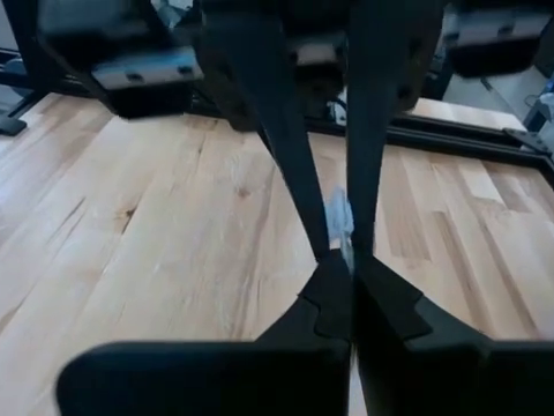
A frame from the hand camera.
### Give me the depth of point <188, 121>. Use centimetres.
~52.1 centimetres

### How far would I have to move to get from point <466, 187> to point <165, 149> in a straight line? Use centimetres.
~39.6 centimetres

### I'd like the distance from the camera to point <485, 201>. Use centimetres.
~46.6 centimetres

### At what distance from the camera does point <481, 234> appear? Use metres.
~0.417 metres

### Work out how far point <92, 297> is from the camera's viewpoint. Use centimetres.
~30.9 centimetres

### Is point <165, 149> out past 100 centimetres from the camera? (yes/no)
no

